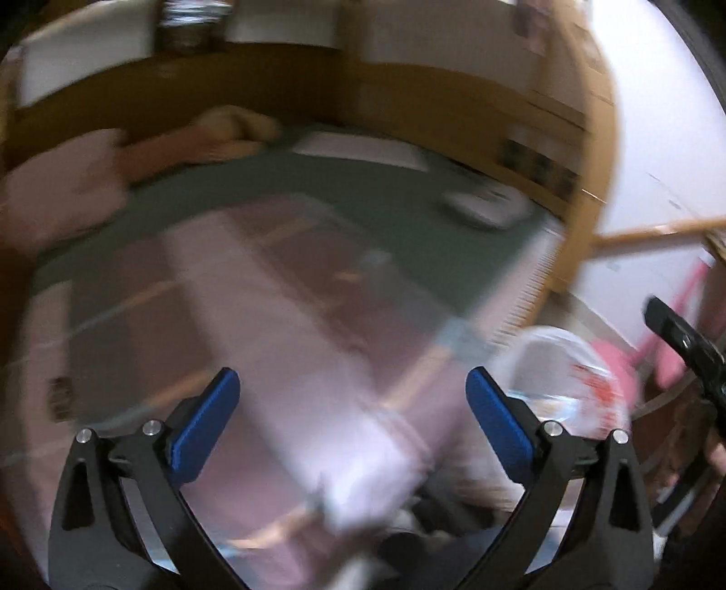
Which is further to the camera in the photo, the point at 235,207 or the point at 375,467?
the point at 235,207

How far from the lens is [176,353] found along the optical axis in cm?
32.4

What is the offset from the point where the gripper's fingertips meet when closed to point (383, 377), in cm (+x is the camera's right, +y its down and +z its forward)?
(4.0, 7.3, 21.4)

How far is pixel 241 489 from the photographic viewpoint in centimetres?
22.0

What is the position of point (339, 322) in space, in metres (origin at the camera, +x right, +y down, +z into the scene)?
(-0.019, 0.041, 0.401)

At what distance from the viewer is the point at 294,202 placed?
2.024ft

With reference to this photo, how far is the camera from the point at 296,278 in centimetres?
45.8

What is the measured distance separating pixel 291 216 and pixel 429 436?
513 millimetres

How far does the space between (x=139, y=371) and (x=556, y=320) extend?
1.390 meters

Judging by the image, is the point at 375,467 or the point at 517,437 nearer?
the point at 517,437

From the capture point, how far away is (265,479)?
0.766 feet

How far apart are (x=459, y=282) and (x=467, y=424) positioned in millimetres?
286

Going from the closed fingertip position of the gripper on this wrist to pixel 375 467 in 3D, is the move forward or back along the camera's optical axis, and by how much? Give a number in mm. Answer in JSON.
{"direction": "forward", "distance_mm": 127}

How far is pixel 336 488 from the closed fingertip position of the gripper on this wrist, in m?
0.198

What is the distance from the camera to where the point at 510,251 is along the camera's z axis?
2.070 ft

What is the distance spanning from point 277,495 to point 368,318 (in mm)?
272

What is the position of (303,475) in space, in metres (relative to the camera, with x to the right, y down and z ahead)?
(-0.051, 0.190, 0.243)

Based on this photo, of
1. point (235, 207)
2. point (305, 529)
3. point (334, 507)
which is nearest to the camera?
point (305, 529)

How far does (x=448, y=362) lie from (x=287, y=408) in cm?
22.6

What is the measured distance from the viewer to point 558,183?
0.831 metres

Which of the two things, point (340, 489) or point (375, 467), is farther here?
point (375, 467)

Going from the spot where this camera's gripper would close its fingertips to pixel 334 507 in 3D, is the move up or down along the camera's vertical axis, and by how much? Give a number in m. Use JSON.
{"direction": "down", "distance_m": 0.181}

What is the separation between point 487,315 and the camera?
0.455 metres

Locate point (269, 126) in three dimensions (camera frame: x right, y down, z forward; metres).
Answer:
(-0.350, -0.702, 0.991)

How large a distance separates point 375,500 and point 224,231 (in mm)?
549

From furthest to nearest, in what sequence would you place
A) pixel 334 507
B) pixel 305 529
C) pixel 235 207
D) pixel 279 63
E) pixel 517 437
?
pixel 279 63 > pixel 235 207 > pixel 334 507 > pixel 305 529 > pixel 517 437

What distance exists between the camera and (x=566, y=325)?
0.978m
